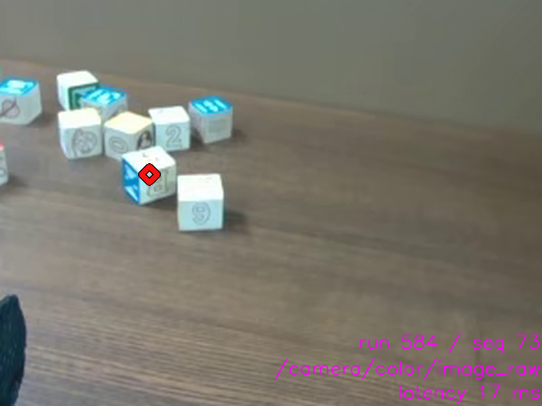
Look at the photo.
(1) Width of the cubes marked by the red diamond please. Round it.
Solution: 4 centimeters.
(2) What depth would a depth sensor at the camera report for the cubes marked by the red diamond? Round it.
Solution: 43 centimeters.
